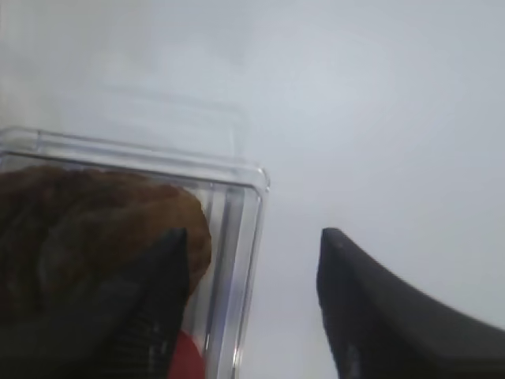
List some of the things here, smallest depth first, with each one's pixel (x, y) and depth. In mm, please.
1. red object: [187, 362]; 233 mm
2. clear plastic container: [231, 193]; 237 mm

